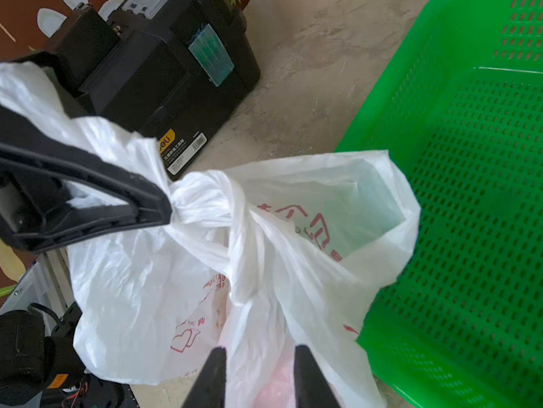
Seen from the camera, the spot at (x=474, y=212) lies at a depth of 28.7 centimetres.
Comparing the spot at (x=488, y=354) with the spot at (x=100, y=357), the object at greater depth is the spot at (x=488, y=354).
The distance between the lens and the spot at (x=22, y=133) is 9.1 centimetres.
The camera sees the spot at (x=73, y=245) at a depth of 12.6 centimetres.
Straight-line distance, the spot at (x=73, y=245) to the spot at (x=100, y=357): 6.1 centimetres.
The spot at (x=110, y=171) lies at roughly 9.8 centimetres from the camera.
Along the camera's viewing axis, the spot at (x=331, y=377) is 11.4 centimetres out.
